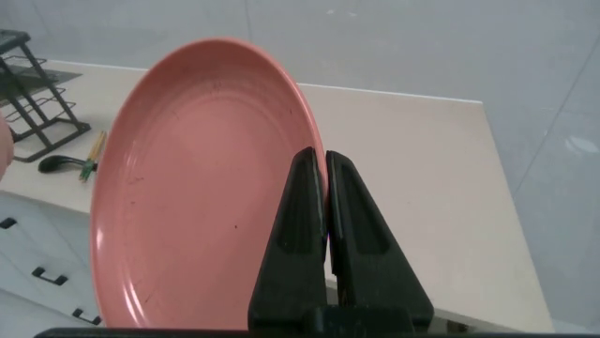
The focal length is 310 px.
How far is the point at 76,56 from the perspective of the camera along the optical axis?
1090 mm

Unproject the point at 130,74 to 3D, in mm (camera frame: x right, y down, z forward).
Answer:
(-540, -297, 997)

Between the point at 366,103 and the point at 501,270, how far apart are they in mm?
492

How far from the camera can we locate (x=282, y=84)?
14.0cm

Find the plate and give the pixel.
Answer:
[196, 178]

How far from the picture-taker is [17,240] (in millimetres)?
708

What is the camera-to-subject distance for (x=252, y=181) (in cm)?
15.5

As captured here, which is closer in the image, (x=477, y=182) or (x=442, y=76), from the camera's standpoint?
(x=477, y=182)

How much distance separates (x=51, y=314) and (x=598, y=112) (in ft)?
5.870

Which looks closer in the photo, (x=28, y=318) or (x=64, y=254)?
(x=64, y=254)

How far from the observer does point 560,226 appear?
3.002ft

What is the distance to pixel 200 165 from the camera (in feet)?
0.576

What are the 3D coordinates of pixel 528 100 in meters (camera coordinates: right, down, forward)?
(0.559, -0.158, 0.739)

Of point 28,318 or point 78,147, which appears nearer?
point 78,147

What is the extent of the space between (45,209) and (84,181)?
0.077 meters

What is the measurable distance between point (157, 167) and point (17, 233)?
2.407ft

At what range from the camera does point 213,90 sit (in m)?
0.173

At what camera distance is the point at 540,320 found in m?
0.372
